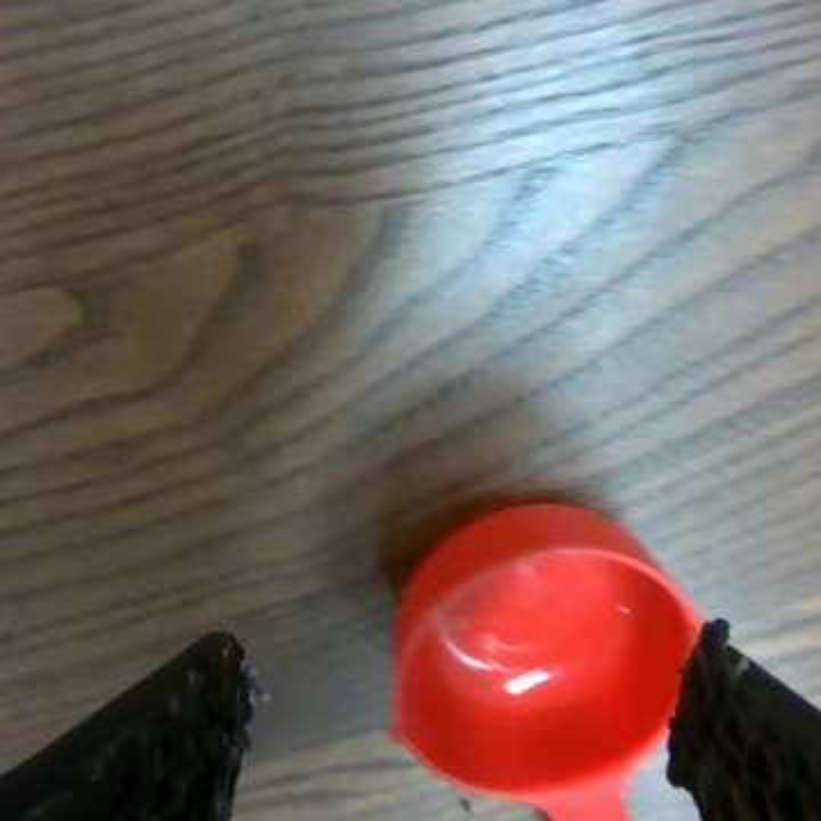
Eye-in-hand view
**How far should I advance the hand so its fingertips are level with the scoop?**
around 6.3 centimetres

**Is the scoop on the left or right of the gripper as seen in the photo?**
right

